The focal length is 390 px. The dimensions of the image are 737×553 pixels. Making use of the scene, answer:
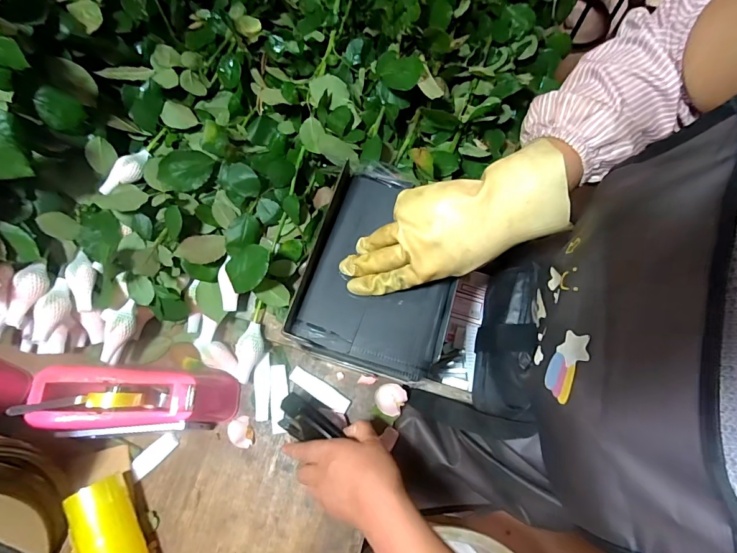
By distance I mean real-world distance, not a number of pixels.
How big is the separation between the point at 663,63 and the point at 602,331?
252 millimetres

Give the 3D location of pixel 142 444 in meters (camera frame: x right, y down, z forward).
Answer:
(-0.294, 0.219, 0.503)

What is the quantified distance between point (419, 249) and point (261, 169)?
28.9 centimetres

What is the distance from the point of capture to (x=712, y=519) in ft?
0.606

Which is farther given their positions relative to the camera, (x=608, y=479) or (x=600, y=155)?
(x=600, y=155)

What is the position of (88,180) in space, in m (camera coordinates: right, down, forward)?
(-0.369, -0.127, 0.508)

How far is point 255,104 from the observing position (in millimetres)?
571

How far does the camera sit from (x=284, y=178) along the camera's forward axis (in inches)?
20.80

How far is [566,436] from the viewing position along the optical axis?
0.834ft

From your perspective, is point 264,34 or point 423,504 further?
point 264,34

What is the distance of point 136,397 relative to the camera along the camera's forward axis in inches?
17.67

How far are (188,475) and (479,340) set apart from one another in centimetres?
40.9

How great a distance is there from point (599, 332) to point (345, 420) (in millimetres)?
354

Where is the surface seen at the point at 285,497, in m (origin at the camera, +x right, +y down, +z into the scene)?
(-0.105, 0.279, 0.487)

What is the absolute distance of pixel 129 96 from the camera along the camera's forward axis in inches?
20.99

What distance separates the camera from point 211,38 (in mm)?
592

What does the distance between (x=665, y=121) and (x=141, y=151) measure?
0.607 meters

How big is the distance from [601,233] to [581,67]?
7.54 inches

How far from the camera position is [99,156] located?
1.668 ft

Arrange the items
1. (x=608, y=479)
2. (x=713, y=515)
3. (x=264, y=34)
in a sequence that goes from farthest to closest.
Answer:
(x=264, y=34) → (x=608, y=479) → (x=713, y=515)

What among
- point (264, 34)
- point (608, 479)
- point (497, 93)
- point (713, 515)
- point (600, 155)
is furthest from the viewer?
point (264, 34)

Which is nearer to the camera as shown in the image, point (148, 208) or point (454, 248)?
point (454, 248)

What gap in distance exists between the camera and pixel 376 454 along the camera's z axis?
401 millimetres
